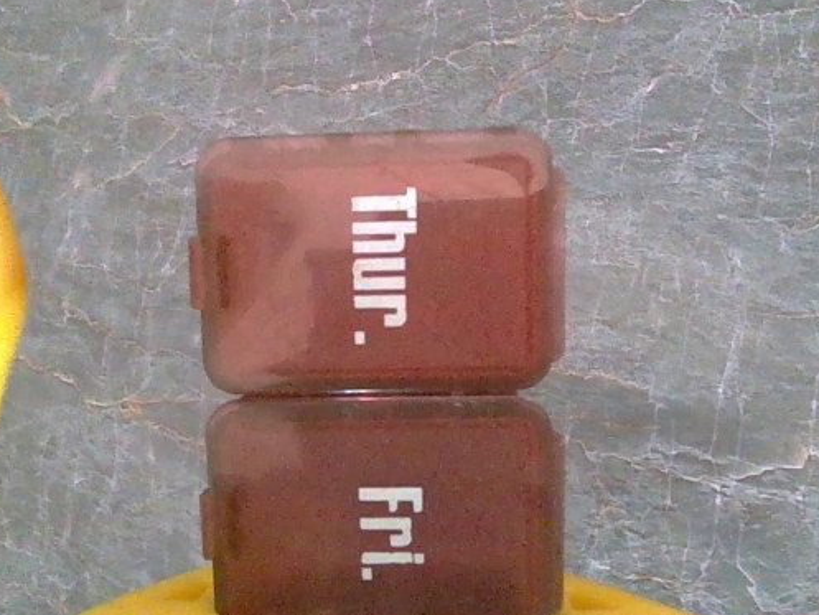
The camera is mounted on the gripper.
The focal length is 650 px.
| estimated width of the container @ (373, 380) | 0.027 m. |
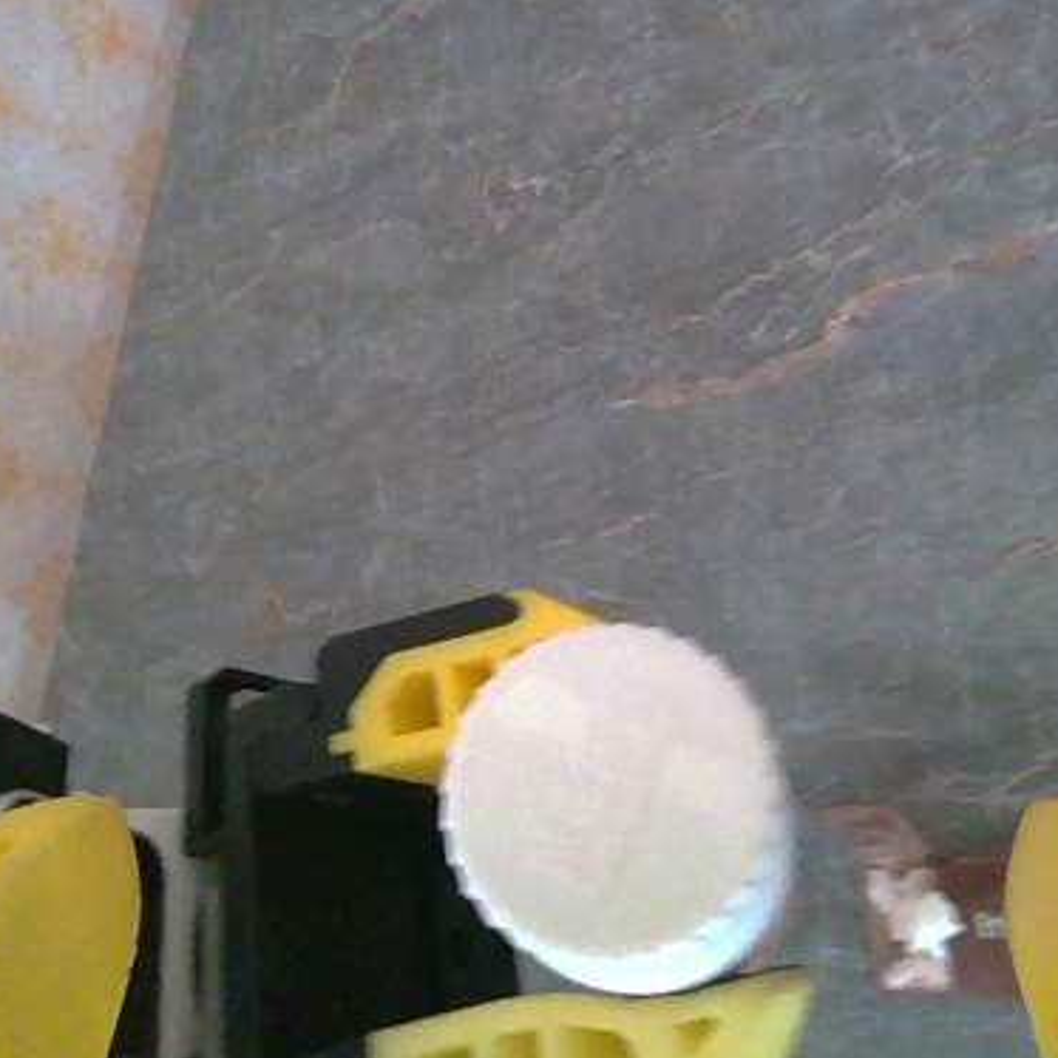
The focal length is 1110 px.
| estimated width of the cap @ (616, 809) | 0.042 m. |
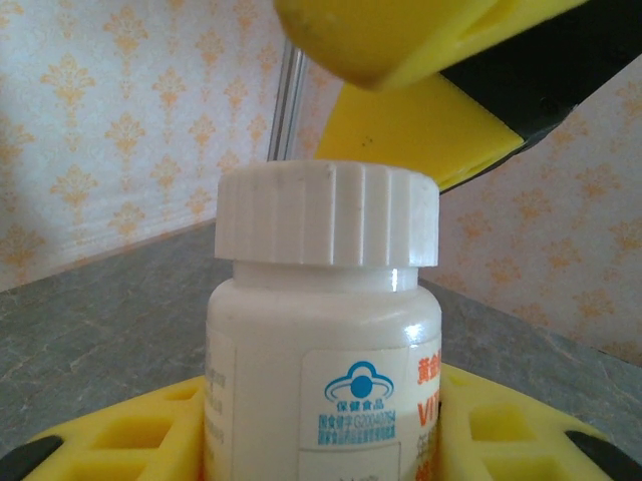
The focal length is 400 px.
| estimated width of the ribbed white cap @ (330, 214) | 0.015 m. |
